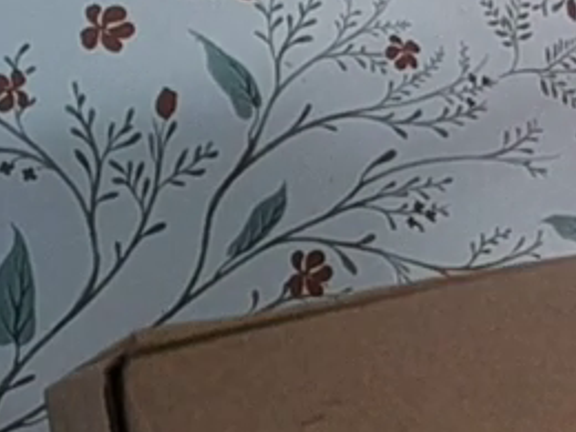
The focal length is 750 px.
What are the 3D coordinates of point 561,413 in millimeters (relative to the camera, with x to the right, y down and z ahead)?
(37, 26, 94)

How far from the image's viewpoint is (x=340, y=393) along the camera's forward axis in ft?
0.318

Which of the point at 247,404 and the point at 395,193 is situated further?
the point at 395,193

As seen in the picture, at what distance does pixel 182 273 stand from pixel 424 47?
12.3 centimetres

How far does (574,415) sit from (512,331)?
0.020 metres

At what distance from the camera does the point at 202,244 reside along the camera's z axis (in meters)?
0.217

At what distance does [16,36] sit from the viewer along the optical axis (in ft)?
0.670

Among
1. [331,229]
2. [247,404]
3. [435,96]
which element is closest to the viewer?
[247,404]

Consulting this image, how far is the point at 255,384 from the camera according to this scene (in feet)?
0.323

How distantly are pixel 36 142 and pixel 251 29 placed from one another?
79 mm

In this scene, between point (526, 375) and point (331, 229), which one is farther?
point (331, 229)

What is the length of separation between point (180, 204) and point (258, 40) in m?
0.061

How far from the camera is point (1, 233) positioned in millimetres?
193

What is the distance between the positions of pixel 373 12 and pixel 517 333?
0.174 m

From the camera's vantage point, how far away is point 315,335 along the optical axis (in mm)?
108

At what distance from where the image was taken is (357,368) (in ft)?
0.334

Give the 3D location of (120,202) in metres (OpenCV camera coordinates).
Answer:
(-0.047, -0.004, 0.209)

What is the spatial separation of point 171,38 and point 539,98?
15.0cm

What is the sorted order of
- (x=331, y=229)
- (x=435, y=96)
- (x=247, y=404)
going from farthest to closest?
(x=435, y=96) > (x=331, y=229) > (x=247, y=404)

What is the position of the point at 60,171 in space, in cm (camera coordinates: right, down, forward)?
(-6.3, -1.2, 20.3)

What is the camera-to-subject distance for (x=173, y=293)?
0.691ft

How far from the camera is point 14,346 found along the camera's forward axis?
18.9cm
